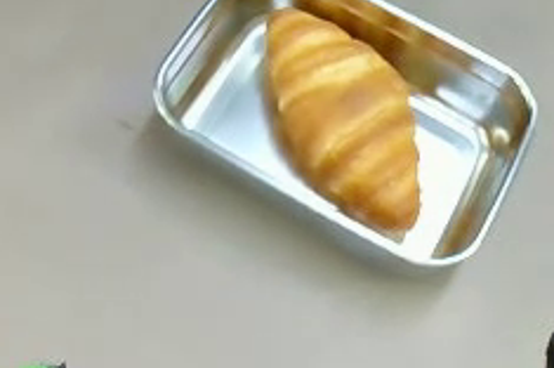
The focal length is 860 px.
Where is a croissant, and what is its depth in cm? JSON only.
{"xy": [343, 112], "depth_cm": 44.9}
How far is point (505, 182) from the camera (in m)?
0.438
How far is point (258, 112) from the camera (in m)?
0.488
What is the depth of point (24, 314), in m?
0.422
